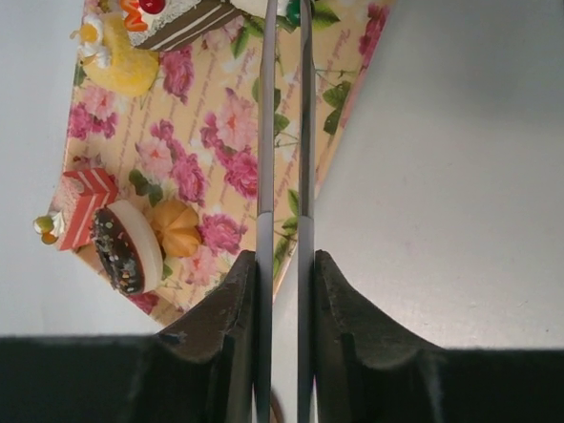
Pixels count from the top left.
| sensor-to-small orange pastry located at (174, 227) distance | 0.288m |
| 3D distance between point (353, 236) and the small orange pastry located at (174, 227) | 0.127m |
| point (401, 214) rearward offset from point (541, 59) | 0.045m |
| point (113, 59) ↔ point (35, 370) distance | 0.268m |
